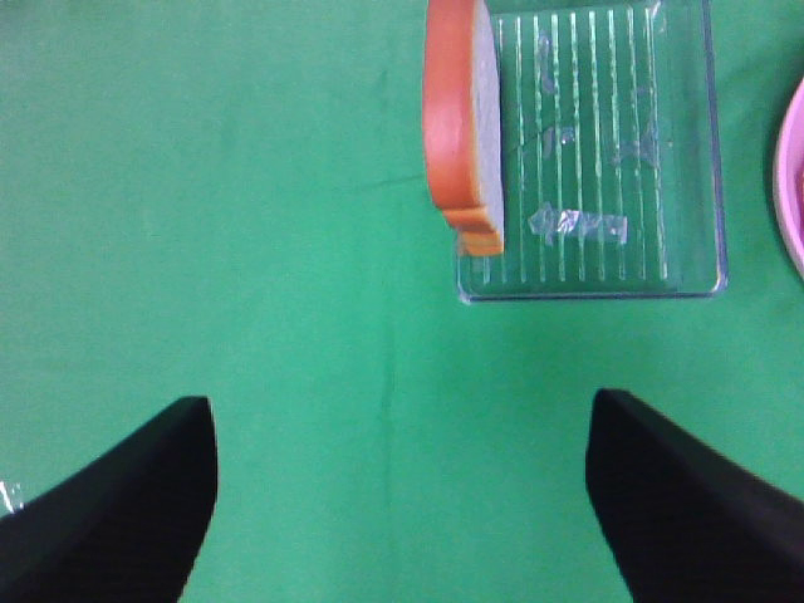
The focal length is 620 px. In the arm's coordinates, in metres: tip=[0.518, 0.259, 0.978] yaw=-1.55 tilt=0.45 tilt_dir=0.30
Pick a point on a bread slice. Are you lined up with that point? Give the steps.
Bread slice: pixel (461, 78)
Spot straight below the gripper: (446, 354)
Error right in the picture ≈ 0.009 m
Error up in the picture ≈ 0.119 m
Picture right, in the arm's axes = (cos(yaw), sin(yaw)) = (cos(-1.55), sin(-1.55)) = (0.021, -1.000)
Picture up, in the arm's axes = (-sin(yaw), cos(yaw)) = (1.000, 0.021)
Move = error right * picture right + error up * picture up = 0.009 * (0.021, -1.000) + 0.119 * (1.000, 0.021) = (0.119, -0.007) m
Target = tip + move = (0.518, 0.259) + (0.119, -0.007) = (0.637, 0.252) m
Length of the move = sqrt(0.119^2 + (-0.007)^2) = 0.119 m
Lined up (within 0.02 m)? 0.119 >= 0.02, so no
